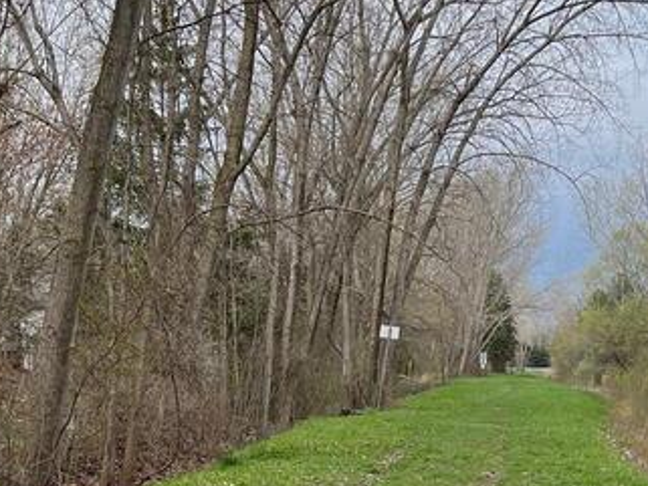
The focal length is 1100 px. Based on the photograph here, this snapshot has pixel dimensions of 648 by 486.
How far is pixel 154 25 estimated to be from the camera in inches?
873

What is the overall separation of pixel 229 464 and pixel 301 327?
45.7 ft

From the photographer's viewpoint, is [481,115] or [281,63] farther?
[481,115]

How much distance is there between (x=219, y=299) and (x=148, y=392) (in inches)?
293

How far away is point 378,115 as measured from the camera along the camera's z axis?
1243 inches

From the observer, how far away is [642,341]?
139 feet

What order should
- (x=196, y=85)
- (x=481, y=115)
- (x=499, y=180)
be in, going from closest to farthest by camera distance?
1. (x=196, y=85)
2. (x=481, y=115)
3. (x=499, y=180)

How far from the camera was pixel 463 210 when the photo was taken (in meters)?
50.4

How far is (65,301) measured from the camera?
1342 cm

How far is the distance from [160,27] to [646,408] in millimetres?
19461

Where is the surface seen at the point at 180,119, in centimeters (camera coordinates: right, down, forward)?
(-315, -269, 2417)

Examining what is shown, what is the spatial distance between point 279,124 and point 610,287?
122 ft

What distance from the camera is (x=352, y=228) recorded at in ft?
106

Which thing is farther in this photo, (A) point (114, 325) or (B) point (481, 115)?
(B) point (481, 115)

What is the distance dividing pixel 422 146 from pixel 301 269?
24.8ft

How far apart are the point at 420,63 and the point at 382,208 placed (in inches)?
187

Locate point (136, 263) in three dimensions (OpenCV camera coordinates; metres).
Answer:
(-2.65, 0.29, 15.43)

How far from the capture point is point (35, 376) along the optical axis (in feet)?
45.2

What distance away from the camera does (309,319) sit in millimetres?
29495

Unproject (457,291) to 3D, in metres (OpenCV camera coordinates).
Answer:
(8.31, 3.04, 68.50)

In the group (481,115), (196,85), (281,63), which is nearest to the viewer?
(196,85)

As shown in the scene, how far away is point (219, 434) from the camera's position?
21.6m

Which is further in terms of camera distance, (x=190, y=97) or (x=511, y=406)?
(x=511, y=406)
